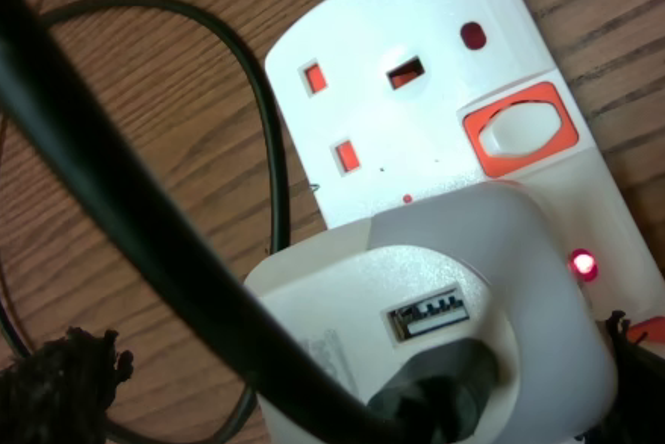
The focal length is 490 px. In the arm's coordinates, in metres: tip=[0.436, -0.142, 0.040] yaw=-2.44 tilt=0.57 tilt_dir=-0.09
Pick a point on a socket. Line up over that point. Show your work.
Socket: at (403, 32)
Going straight down, the gripper lands at: (353, 359)
Gap right in the image ≈ 0.001 m
Gap up in the image ≈ 0.069 m
Image right, in the arm's axes = (cos(yaw), sin(yaw)) = (cos(-2.44), sin(-2.44)) = (-0.764, -0.645)
Image up, in the arm's axes = (-sin(yaw), cos(yaw)) = (0.645, -0.764)
Move = gap right × image right + gap up × image up = 0.001 × (-0.764, -0.645) + 0.069 × (0.645, -0.764) = (0.044, -0.053) m
Target = tip + move = (0.436, -0.142) + (0.044, -0.053) = (0.480, -0.195) m
Length of the move = √(0.044² + (-0.053)²) = 0.069 m
Already lined up (within 0.02 m)? 0.069 ≥ 0.02, so no
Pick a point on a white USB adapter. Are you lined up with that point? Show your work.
White USB adapter: at (435, 273)
Going straight down, the gripper lands at: (353, 359)
Gap right in the image ≈ 0.017 m
Gap up in the image ≈ 0.021 m
Image right, in the arm's axes = (cos(yaw), sin(yaw)) = (cos(-2.44), sin(-2.44)) = (-0.764, -0.645)
Image up, in the arm's axes = (-sin(yaw), cos(yaw)) = (0.645, -0.764)
Move = gap right × image right + gap up × image up = 0.017 × (-0.764, -0.645) + 0.021 × (0.645, -0.764) = (0.001, -0.027) m
Target = tip + move = (0.436, -0.142) + (0.001, -0.027) = (0.437, -0.169) m
Length of the move = √(0.001² + (-0.027)²) = 0.027 m
Lined up (within 0.02 m)? 0.027 ≥ 0.02, so no
